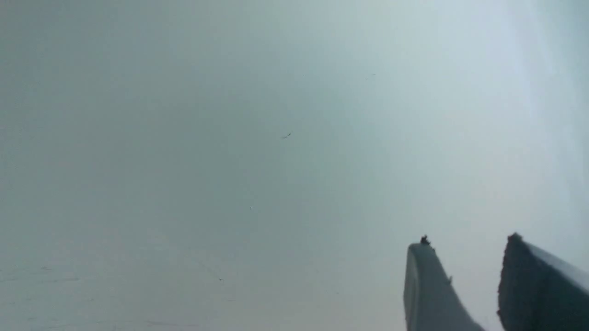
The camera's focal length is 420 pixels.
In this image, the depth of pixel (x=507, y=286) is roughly 0.105m.
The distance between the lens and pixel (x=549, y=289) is 0.087m.
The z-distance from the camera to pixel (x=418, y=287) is 0.089m.
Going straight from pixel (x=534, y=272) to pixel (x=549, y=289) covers 0.006m.
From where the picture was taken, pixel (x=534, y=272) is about 0.092m away.
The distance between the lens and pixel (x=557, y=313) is 0.083m.
